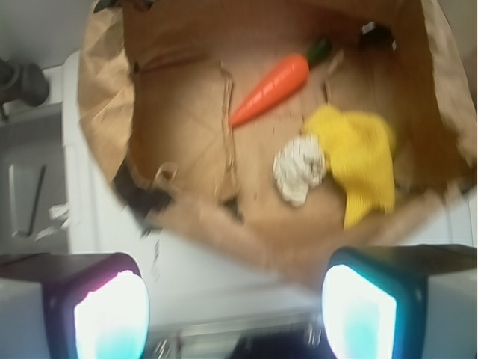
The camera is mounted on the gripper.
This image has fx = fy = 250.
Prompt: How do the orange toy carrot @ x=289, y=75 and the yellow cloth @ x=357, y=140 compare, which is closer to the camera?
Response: the yellow cloth

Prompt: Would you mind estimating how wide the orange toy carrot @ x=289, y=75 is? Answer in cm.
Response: 3.2 cm

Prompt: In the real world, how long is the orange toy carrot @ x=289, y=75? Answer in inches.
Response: 4.9 in

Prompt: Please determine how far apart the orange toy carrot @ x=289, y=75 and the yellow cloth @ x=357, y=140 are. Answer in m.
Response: 0.094 m

